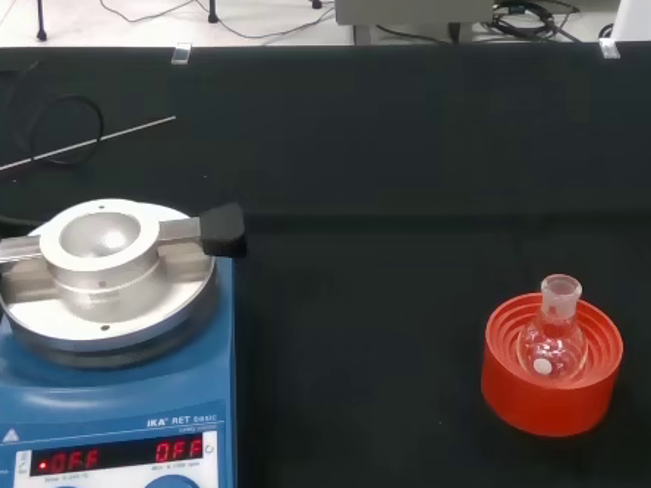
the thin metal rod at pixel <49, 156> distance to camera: 35.2 inches
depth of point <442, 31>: 91.7 inches
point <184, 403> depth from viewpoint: 23.0 inches
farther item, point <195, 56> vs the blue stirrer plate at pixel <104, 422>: Point <195, 56>
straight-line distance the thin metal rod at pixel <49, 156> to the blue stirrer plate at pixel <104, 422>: 15.6 inches
